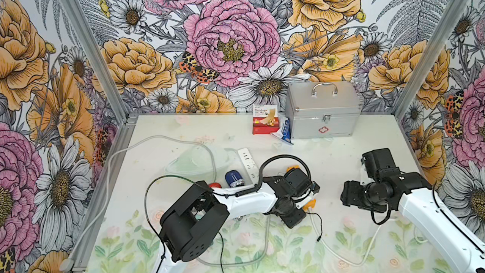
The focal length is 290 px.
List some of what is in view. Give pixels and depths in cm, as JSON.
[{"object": "silver metal case", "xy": [328, 108], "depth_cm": 104.9}]
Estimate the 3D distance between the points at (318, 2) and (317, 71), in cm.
26.5
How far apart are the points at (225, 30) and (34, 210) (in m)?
0.771
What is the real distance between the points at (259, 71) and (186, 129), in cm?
38.4
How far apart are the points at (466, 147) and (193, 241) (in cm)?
87.1
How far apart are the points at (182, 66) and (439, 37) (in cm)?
90.6
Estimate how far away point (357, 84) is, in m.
1.163
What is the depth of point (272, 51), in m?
1.043
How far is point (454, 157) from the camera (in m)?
0.942
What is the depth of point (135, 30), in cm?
98.2
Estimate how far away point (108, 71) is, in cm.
109.9
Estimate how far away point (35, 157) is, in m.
0.764
